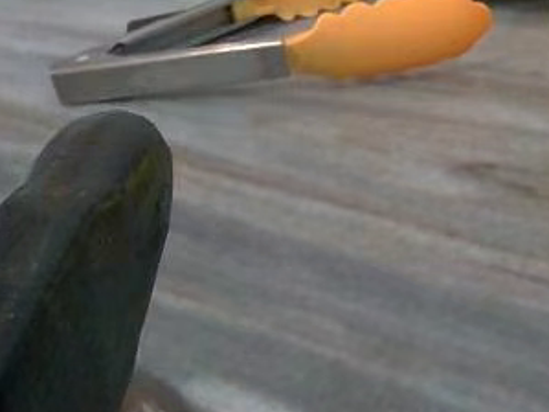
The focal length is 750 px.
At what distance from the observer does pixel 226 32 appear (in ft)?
1.204

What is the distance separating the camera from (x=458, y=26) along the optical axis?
0.300m

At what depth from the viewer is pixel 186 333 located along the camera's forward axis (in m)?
0.209

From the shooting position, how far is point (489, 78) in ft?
0.987

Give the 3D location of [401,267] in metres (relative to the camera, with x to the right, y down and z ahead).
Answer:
(0.037, 0.017, 0.217)

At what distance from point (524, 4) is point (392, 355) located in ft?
0.760

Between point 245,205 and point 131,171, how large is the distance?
0.166m

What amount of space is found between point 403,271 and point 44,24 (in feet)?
0.956

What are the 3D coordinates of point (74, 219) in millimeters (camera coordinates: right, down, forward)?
(-19, 1, 75)

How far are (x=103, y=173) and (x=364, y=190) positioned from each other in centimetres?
17.3

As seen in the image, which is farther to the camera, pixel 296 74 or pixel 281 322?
pixel 296 74

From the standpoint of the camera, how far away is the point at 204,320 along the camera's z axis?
0.695ft

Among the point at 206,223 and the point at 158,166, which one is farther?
the point at 206,223

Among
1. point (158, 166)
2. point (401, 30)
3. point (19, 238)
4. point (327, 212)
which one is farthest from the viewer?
point (401, 30)

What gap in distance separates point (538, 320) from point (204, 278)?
0.312 ft

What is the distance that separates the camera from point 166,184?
0.333 feet

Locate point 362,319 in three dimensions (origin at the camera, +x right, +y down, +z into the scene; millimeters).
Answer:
(24, 30, 202)

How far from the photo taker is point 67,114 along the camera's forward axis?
326 mm

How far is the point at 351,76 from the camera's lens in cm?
30.9

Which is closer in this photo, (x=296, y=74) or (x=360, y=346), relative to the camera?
(x=360, y=346)

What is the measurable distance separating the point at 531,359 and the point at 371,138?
0.115m

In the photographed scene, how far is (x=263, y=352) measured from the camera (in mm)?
199

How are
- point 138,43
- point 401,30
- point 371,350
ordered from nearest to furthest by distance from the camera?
point 371,350, point 401,30, point 138,43
